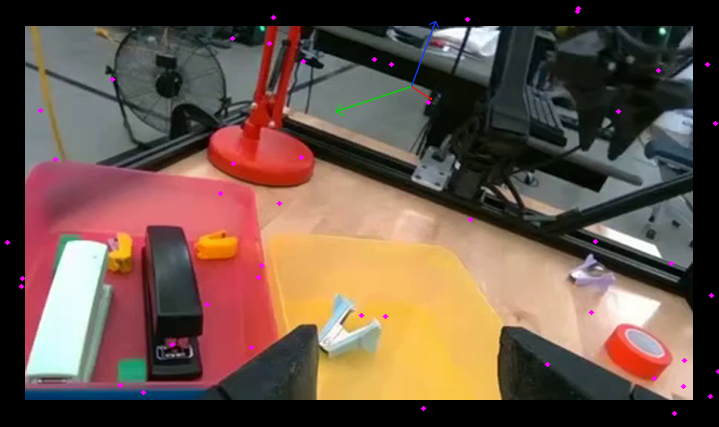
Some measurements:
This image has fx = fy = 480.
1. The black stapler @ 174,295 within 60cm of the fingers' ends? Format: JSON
{"estimate": true}
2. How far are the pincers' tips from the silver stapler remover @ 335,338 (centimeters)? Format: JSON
{"estimate_cm": 29.7}
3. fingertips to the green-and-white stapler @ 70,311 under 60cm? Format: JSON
{"estimate": true}
